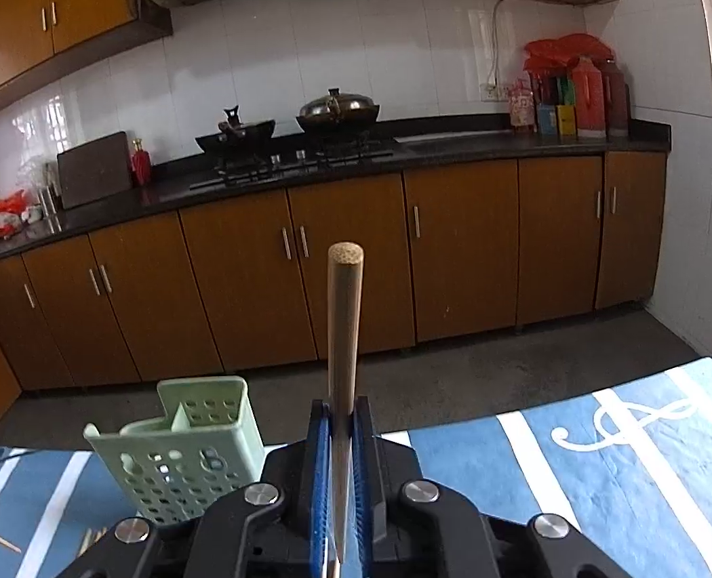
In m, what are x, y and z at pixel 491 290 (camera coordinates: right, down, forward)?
(0.520, 0.002, 1.547)

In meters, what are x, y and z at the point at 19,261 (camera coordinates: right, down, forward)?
(-1.383, -0.130, 1.314)

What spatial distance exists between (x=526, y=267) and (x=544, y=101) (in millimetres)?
830

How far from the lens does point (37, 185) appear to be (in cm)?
165.3

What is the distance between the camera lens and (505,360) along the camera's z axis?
1545 millimetres

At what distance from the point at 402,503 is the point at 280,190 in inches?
52.60

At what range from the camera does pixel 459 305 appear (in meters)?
1.56

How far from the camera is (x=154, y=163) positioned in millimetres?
1778

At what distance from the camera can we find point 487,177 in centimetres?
136.1

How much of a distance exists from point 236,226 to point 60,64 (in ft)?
4.00

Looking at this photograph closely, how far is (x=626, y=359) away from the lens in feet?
4.61

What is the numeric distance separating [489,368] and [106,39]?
2035 mm

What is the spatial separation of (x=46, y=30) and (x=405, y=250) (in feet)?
5.79

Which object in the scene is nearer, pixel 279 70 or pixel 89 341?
pixel 89 341

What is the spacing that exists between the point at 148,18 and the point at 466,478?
6.004ft

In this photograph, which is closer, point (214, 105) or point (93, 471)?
point (93, 471)

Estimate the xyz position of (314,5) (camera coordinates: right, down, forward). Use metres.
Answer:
(-0.171, -1.276, 1.563)

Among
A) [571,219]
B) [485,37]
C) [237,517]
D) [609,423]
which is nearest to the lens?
[237,517]

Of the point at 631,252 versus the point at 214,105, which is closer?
the point at 631,252

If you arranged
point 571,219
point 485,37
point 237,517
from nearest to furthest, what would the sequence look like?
1. point 237,517
2. point 571,219
3. point 485,37

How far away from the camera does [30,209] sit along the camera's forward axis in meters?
1.68

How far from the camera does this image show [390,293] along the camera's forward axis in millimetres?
1519

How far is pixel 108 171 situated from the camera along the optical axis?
5.563ft
